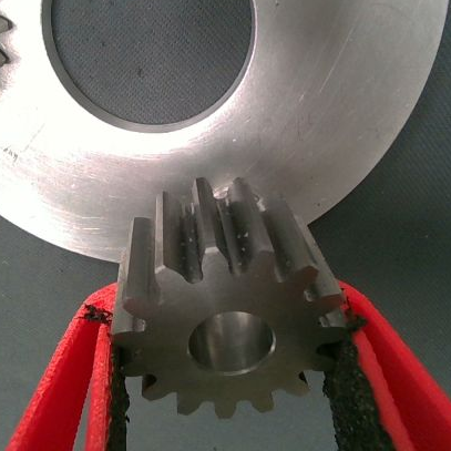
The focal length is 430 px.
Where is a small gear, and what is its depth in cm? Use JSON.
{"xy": [229, 301], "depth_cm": 7.1}
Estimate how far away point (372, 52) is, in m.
0.10
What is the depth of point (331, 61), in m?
0.10
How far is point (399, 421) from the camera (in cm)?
6.5
